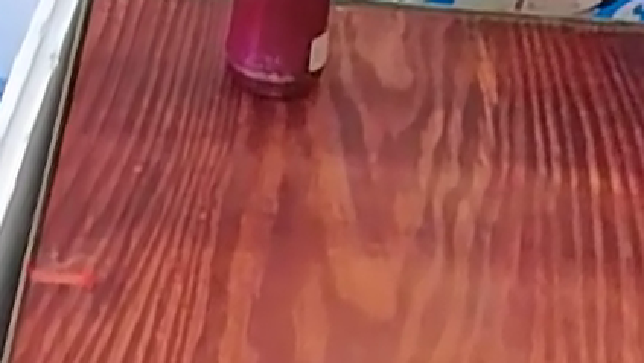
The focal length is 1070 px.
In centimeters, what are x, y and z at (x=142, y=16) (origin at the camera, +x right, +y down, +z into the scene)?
(-13.7, -12.6, 80.4)

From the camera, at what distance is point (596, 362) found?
0.605m

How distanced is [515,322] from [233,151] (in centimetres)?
22.0

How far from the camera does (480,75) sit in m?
0.788

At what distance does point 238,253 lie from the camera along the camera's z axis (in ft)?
2.080

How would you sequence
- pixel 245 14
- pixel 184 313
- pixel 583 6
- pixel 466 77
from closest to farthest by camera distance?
pixel 184 313
pixel 245 14
pixel 466 77
pixel 583 6

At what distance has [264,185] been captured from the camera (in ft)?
2.262

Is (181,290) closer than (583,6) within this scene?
Yes

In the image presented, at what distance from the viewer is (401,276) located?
62.1 cm

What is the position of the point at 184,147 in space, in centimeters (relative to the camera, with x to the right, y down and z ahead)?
(-9.2, -2.3, 71.0)

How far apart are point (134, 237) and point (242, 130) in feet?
0.418

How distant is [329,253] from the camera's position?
0.641 meters

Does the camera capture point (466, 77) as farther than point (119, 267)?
Yes

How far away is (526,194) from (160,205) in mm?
232

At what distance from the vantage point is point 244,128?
72.0 centimetres

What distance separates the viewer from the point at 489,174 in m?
0.699

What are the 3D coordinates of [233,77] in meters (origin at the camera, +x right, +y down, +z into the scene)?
(-0.061, -0.071, 0.727)

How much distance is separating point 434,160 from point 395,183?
0.122 ft

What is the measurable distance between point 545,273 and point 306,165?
16.2cm

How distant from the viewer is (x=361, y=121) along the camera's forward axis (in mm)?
742

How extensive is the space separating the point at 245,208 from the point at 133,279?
101 mm

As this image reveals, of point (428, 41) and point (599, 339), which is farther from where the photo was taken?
point (428, 41)

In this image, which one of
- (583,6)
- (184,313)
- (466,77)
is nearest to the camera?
(184,313)
